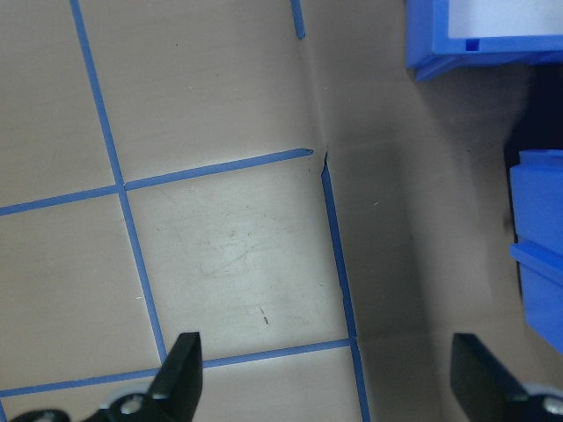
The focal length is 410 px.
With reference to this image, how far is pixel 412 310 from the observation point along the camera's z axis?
487mm

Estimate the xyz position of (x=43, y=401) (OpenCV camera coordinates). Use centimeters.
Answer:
(-31.9, 25.1, 53.4)

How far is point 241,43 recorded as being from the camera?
1.467 ft

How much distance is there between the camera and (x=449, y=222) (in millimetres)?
467

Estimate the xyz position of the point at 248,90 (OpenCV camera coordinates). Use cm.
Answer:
(-4.1, -13.5, 45.5)

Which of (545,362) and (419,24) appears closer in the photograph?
(419,24)

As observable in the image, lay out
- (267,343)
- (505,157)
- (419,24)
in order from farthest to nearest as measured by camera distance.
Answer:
(267,343), (505,157), (419,24)

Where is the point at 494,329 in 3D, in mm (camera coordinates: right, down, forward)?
(250, 141, 485)

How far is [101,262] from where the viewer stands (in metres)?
0.498

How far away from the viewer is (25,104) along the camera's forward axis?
470 mm

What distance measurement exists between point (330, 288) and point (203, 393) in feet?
0.701

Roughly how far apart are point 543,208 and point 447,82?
0.165 metres

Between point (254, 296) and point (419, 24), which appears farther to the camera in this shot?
point (254, 296)

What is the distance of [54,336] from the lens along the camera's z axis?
517 mm

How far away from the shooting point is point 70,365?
0.523 metres

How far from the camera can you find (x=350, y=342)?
1.631ft

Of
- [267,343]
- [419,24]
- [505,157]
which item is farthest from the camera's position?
[267,343]

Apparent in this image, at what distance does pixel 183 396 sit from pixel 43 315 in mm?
485

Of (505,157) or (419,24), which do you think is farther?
(505,157)

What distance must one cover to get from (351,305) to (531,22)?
0.365 metres

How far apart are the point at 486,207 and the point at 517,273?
88 millimetres

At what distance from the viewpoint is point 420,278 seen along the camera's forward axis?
47.9 cm

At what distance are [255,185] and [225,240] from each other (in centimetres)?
7.6
